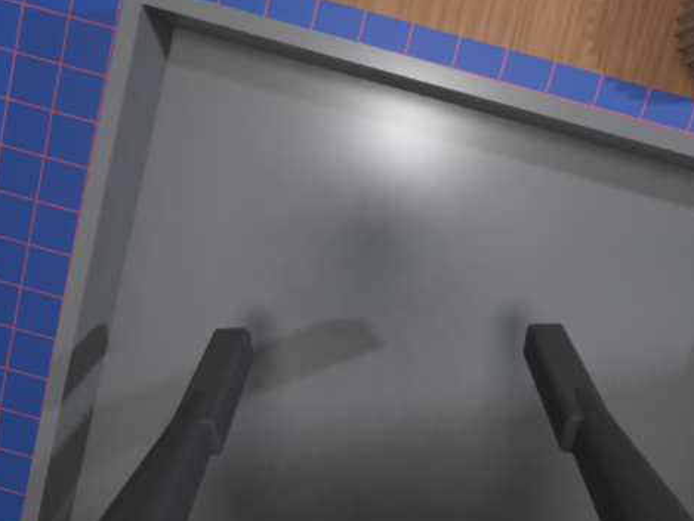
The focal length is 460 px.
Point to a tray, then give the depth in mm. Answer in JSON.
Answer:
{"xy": [422, 316], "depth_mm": 164}

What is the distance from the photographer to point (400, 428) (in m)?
0.172

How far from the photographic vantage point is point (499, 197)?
15.4 centimetres

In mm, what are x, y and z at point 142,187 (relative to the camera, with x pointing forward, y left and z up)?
(165, 71, 26)

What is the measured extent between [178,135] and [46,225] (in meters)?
0.061

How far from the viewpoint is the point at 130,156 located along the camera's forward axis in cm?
15.3

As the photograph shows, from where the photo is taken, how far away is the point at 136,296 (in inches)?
6.79

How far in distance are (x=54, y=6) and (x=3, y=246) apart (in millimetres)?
87

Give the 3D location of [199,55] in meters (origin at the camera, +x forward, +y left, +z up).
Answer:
(0.155, 0.050, 0.069)

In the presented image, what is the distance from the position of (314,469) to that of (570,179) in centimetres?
13.9

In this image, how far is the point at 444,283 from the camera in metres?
0.161

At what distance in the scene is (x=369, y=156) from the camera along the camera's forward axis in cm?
15.6

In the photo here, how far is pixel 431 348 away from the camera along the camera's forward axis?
166 millimetres

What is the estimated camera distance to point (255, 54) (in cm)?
15.4
